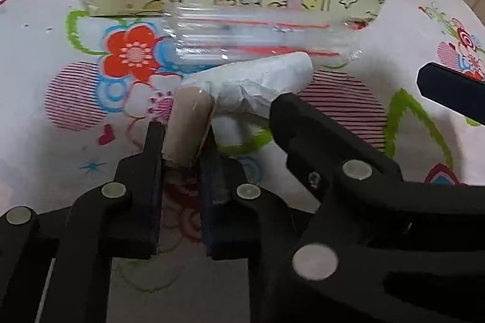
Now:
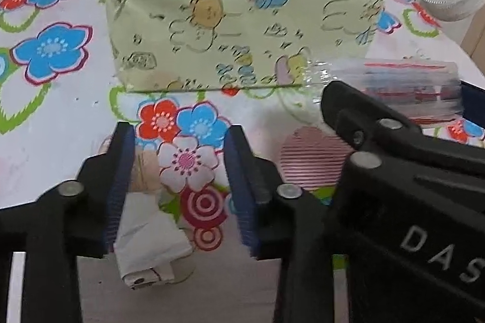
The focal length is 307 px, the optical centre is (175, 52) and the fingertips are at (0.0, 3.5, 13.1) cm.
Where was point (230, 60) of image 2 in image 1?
out of view
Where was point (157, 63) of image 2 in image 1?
out of view
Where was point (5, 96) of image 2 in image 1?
out of view
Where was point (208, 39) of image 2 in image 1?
out of view
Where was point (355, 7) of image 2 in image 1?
out of view
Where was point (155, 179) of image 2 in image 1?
[123, 133]
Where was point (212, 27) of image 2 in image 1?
out of view
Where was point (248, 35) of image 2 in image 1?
out of view
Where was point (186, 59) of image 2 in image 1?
out of view
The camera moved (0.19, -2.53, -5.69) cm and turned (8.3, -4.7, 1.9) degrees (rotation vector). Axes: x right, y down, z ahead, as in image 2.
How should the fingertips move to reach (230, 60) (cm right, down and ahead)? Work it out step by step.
Match in image 1: out of view, so can't triangulate
Estimated depth ~ 21.2 cm
Right of the camera = (x - centre x) * depth / focal length = (230 - 175) * 21.2 / 307 = 3.8 cm
Down from the camera = (y - centre y) * depth / focal length = (60 - 52) * 21.2 / 307 = 0.6 cm
Offset = (right, down, depth) - fingertips = (3.8, 0.6, 21.2) - (0.0, 3.5, 13.1) = (3.8, -2.9, 8.1) cm
Between the fingers? no
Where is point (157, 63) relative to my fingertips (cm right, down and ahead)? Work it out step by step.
Match in image 1: out of view, so can't triangulate
Estimated depth ~ 21.0 cm
Right of the camera = (x - centre x) * depth / focal length = (157 - 175) * 21.0 / 307 = -1.2 cm
Down from the camera = (y - centre y) * depth / focal length = (63 - 52) * 21.0 / 307 = 0.8 cm
Offset = (right, down, depth) - fingertips = (-1.2, 0.8, 21.0) - (0.0, 3.5, 13.1) = (-1.2, -2.7, 7.9) cm
Between the fingers? no
